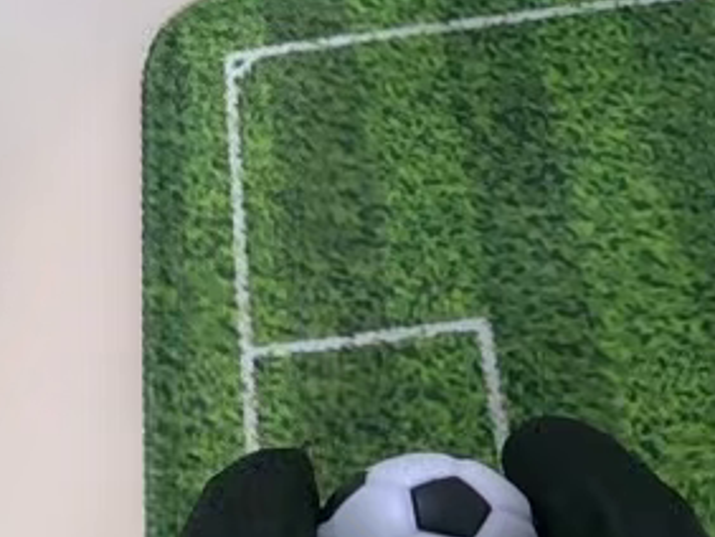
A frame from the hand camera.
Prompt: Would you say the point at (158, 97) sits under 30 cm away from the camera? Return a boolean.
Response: True

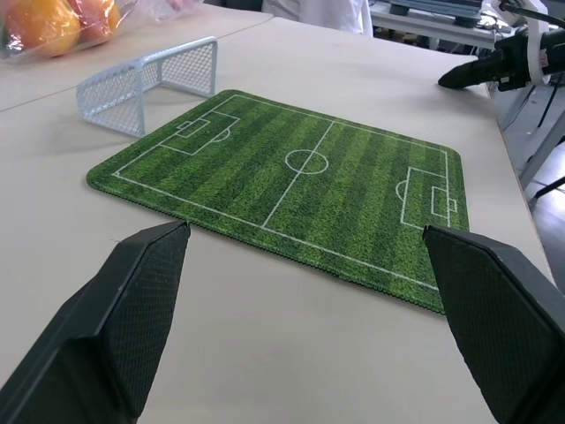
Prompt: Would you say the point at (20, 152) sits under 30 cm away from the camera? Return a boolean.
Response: True

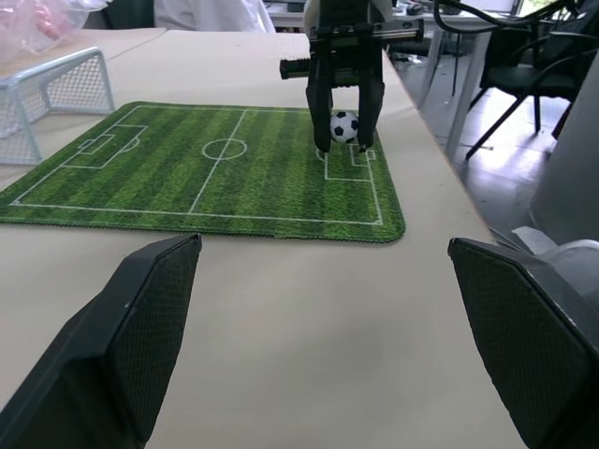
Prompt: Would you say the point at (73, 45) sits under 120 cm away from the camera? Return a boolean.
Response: True

